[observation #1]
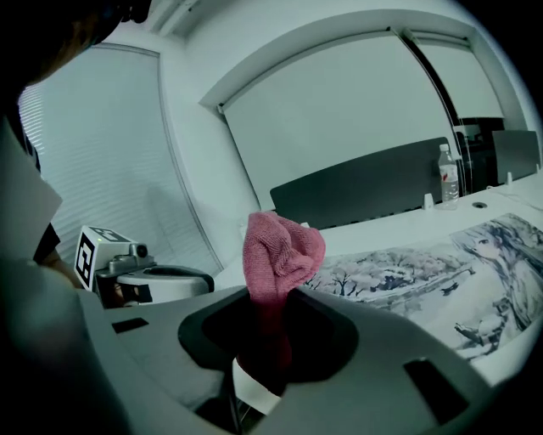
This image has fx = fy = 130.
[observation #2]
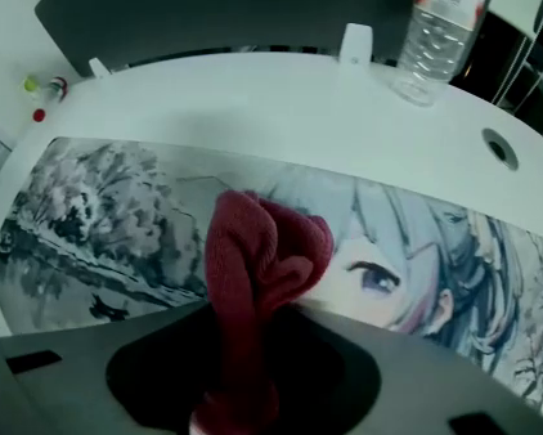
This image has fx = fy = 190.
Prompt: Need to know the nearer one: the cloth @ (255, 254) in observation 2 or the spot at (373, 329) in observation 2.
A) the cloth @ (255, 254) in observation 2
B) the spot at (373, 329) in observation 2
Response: A

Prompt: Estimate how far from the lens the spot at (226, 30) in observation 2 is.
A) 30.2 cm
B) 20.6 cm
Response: B

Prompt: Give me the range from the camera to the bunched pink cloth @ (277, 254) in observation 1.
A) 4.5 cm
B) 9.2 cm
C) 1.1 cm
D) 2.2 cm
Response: B

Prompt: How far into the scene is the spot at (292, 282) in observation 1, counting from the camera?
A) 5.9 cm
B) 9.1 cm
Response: B

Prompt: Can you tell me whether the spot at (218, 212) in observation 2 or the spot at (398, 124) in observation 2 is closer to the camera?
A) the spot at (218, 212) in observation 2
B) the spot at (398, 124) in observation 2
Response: A

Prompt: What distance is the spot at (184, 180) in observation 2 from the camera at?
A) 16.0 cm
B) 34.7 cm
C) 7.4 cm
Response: A

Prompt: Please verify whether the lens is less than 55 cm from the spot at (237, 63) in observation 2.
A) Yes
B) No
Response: A

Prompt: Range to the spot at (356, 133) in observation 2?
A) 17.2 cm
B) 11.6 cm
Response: A

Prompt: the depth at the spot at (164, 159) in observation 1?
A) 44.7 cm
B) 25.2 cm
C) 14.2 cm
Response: A

